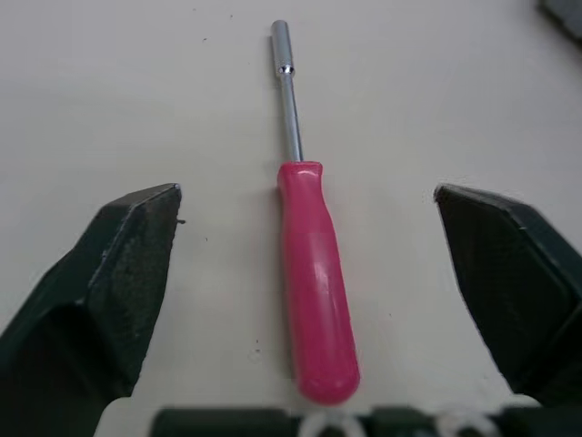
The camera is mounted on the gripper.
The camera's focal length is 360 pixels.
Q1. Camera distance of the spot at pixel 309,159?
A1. I'd estimate 16.5 centimeters.

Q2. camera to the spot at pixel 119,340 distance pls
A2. Its depth is about 6.2 centimeters.

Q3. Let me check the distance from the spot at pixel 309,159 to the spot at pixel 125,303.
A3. Around 11.6 centimeters.

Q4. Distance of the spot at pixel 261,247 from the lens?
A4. Maybe 14.3 centimeters.

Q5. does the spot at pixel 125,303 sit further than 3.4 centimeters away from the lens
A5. Yep.

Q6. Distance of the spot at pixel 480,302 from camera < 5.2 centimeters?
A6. Nope.

